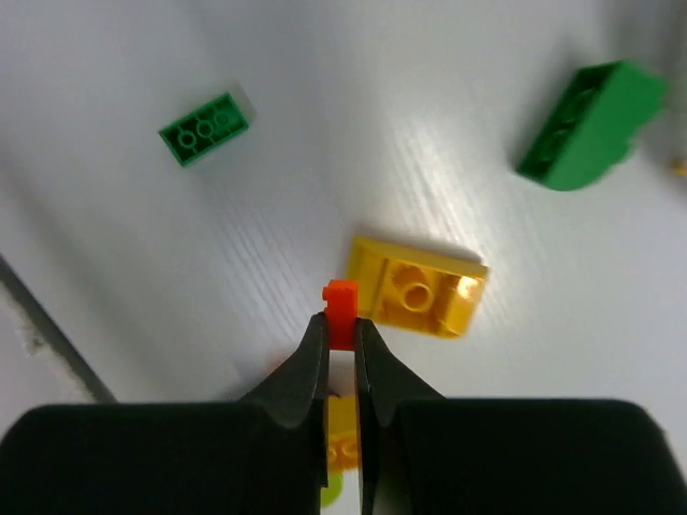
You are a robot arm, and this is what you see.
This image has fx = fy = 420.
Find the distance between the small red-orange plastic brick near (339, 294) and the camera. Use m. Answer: Roughly 0.135 metres.
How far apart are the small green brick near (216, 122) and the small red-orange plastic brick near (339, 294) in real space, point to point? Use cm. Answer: Roughly 9.0 centimetres.
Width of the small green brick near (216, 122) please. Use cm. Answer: Roughly 1.6 centimetres.
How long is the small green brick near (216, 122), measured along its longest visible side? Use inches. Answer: Roughly 1.3 inches.
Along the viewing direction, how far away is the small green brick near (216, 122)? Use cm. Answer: Roughly 16.9 centimetres.
